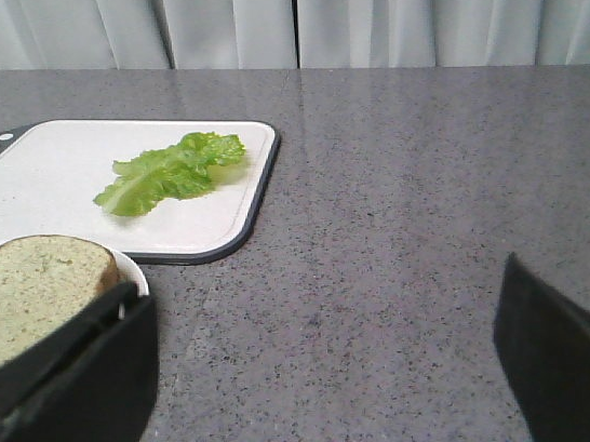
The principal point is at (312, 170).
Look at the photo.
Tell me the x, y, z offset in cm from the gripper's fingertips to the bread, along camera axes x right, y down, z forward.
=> (-17.9, 4.0, 21.9)
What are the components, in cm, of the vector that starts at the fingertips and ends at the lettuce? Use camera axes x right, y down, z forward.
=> (-14.2, -3.0, 40.5)
